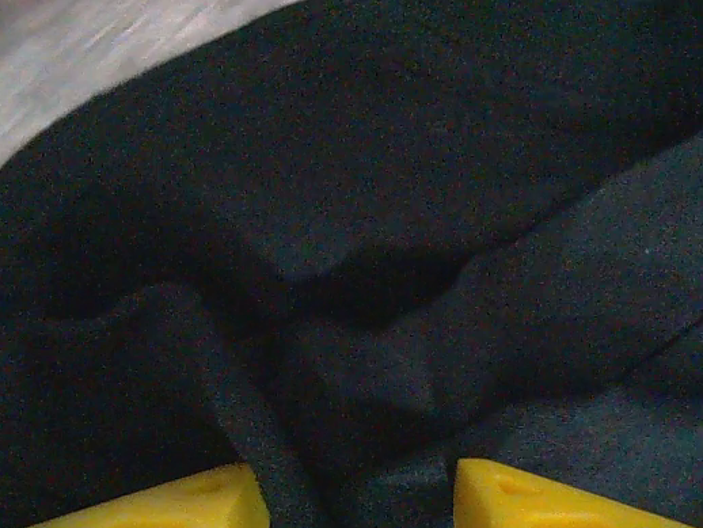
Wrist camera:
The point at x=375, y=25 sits 3.7 in from the camera.
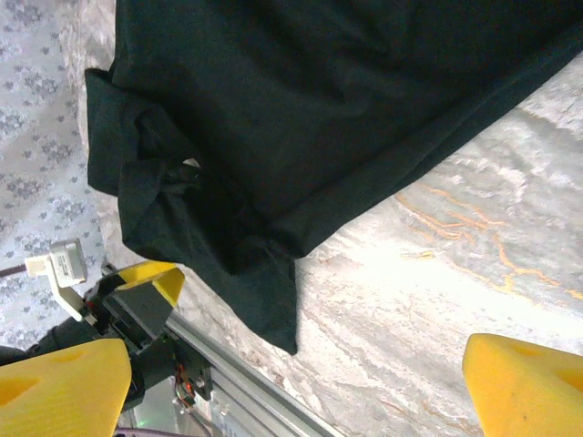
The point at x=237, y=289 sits 11.9 in from the camera.
